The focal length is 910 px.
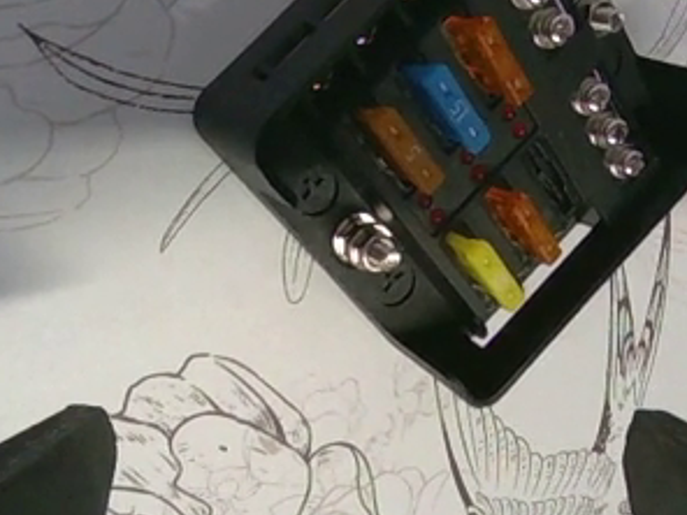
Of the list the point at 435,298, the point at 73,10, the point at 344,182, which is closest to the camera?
the point at 73,10

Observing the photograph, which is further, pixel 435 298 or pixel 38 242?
pixel 435 298

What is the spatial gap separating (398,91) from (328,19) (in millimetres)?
18

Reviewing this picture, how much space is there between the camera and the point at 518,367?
201 millimetres

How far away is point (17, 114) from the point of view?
6.52 inches

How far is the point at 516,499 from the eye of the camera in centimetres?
26.3

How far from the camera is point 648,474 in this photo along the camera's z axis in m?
0.134

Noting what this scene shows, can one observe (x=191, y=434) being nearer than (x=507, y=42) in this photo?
No

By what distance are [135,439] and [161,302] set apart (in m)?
0.032

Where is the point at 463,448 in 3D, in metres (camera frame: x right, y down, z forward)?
(0.033, 0.053, 0.245)

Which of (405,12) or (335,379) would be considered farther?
(335,379)

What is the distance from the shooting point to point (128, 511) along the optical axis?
0.201 m

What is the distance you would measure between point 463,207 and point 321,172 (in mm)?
30

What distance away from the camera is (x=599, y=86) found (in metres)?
0.192

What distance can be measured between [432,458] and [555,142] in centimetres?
9.4

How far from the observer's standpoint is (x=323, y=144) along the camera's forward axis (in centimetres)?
17.6

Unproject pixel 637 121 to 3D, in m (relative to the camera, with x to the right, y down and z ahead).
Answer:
(0.068, -0.031, 0.210)

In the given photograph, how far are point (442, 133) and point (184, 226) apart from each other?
0.182ft

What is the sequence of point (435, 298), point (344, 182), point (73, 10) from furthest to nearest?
point (435, 298), point (344, 182), point (73, 10)

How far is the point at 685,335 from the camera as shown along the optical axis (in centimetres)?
27.7

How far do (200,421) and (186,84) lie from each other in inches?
2.91

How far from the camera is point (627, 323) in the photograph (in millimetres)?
262

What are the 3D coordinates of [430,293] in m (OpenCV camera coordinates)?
(0.020, 0.008, 0.205)
